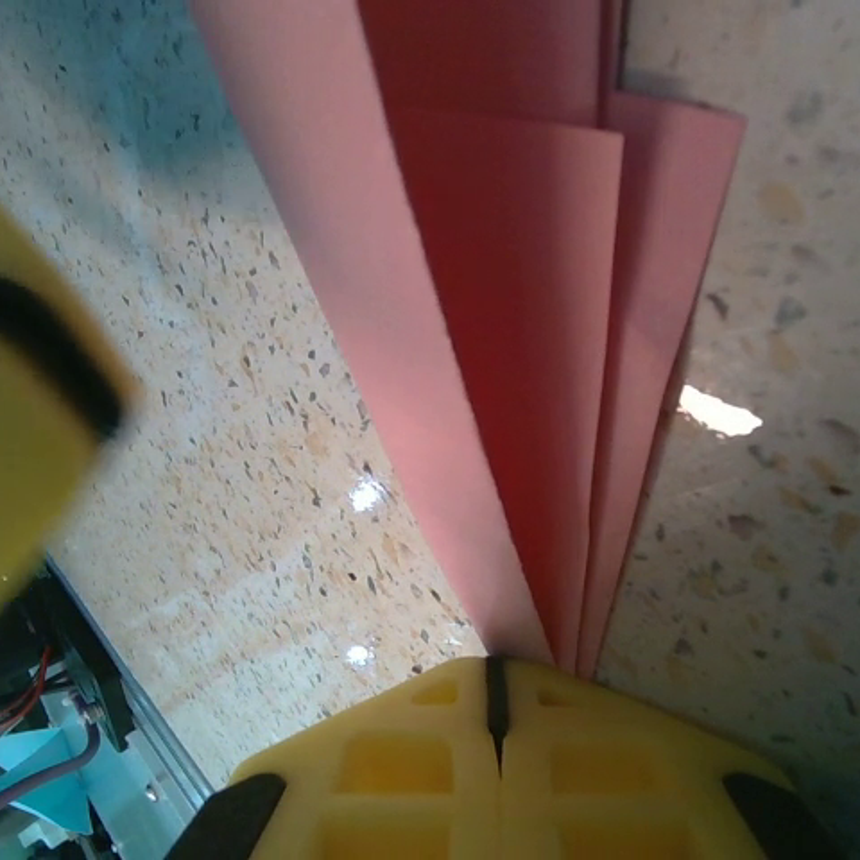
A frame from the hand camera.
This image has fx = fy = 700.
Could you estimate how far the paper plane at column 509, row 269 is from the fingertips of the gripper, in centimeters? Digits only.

6

